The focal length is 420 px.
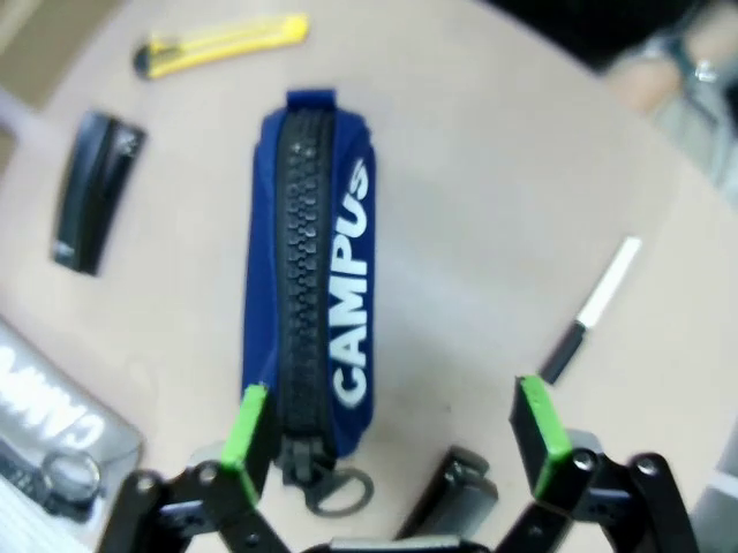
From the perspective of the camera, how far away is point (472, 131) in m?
0.293

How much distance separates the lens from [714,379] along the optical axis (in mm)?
291

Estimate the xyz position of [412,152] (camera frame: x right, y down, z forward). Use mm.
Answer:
(31, -96, 289)

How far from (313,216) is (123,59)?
263 mm

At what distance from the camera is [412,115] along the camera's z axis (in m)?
0.291

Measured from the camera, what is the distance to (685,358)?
291 mm

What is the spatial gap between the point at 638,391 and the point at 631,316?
2.46 inches

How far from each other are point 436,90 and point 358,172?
10.8cm

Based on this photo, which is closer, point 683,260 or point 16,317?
point 16,317

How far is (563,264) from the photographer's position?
290 mm

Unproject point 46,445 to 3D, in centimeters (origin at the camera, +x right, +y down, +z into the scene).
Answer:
(-22.2, 10.9, 21.3)

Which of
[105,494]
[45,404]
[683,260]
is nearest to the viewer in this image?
[105,494]

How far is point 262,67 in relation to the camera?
28.7cm

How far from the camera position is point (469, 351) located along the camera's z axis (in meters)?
0.283

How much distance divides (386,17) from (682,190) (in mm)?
301

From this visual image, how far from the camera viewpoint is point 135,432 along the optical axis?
0.882 feet

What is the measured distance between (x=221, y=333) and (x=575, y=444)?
0.778 ft

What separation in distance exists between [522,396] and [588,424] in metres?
0.214

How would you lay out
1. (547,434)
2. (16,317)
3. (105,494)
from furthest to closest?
(16,317) → (105,494) → (547,434)

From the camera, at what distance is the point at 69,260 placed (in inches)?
9.49

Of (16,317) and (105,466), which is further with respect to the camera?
(16,317)

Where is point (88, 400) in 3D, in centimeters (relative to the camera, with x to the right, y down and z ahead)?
(-21.5, 8.7, 26.3)
